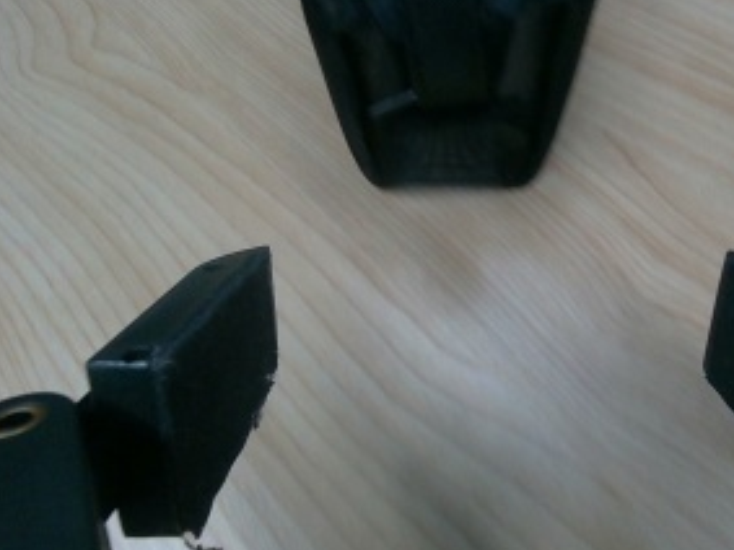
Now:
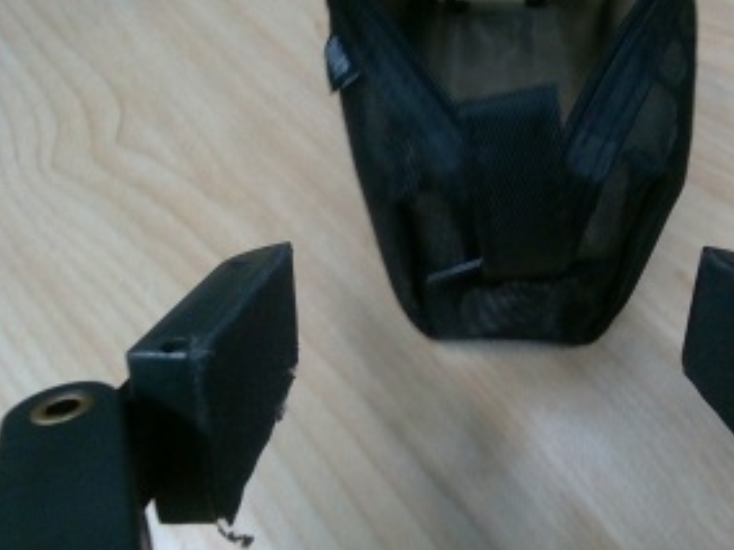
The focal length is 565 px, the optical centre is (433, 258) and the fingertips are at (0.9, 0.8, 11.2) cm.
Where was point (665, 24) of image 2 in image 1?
out of view
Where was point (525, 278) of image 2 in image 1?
[458, 117]
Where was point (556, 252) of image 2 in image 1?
[477, 76]
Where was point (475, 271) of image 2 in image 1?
[412, 103]
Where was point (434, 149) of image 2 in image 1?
out of view
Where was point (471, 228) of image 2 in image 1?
[404, 61]
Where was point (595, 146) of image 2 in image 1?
out of view
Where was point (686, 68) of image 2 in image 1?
out of view
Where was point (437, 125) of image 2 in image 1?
out of view
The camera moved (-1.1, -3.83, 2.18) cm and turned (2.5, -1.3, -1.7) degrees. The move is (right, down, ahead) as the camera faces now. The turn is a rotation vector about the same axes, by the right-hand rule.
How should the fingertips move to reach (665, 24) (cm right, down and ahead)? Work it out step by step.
Same point in image 1: out of view, so can't triangulate
Depth ≈ 12.4 cm
Right of the camera = (x - centre x) * depth / focal length = (665 - 433) * 12.4 / 565 = 5.1 cm
Down from the camera = (y - centre y) * depth / focal length = (24 - 258) * 12.4 / 565 = -5.1 cm
Offset = (right, down, depth) - fingertips = (5.1, -5.1, 12.4) - (0.9, 0.8, 11.2) = (4.2, -5.9, 1.2) cm
Would closing now pinch that exact spot? no
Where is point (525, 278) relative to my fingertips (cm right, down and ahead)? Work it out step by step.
Same point in image 1: (458, 117)
Lens distortion: small
With the camera's turn undone = (458, 117) rotated by (-2.5, 1.3, 1.7) degrees = (474, 144)
Disparity in y = 144 - 278 = -134 px
Pixels from centre = 144 - 258 = -114 px
Depth = (focal length * move down - pixels from centre * move ahead) / disparity = (565 * (-3.83) - (-114) * 2.18) / (-134) = (-2163.95 - (-248.52)) / (-134) = -1915.43 / (-134) = 14.3 cm
Right of the camera = (x - centre x) * depth / focal length = (525 - 433) * 14.3 / 565 = 2.3 cm
Down from the camera = (y - centre y) * depth / focal length = (278 - 258) * 14.3 / 565 = 0.5 cm
Offset = (right, down, depth) - fingertips = (2.3, 0.5, 14.3) - (0.9, 0.8, 11.2) = (1.4, -0.3, 3.1) cm
Would closing now pinch that exact spot? no
